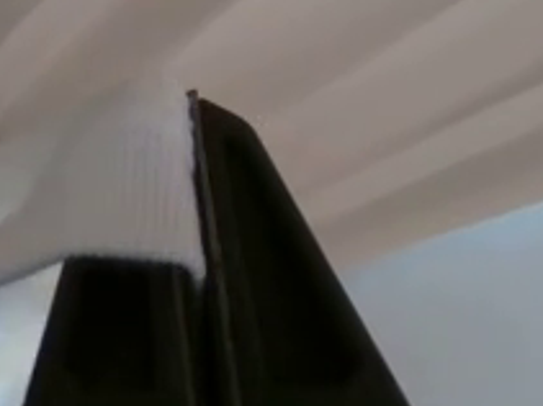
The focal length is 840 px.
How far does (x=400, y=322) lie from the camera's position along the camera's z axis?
1303 mm

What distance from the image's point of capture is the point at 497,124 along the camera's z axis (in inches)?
38.92

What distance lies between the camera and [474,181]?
1107 mm

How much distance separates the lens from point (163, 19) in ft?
2.77

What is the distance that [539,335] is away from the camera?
3.826 ft
